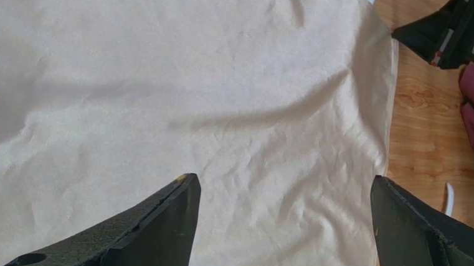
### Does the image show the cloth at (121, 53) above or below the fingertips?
above

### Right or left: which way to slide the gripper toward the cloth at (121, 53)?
left

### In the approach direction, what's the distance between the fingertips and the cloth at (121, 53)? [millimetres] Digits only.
172

